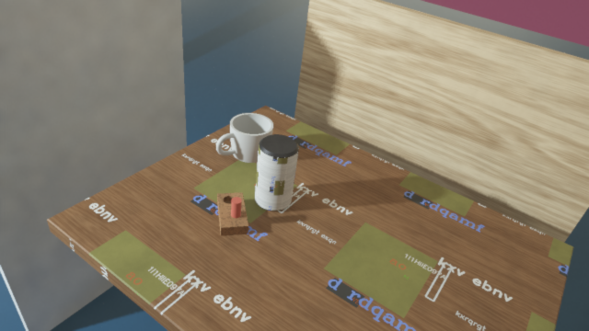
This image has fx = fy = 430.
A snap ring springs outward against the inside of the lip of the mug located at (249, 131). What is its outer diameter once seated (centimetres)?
~7.6 centimeters
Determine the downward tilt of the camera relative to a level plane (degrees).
~36°
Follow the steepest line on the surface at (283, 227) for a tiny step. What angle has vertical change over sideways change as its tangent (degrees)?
~0°
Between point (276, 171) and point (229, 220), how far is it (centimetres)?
~10.9 centimeters
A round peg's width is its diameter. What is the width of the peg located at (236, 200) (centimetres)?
~1.6 centimeters
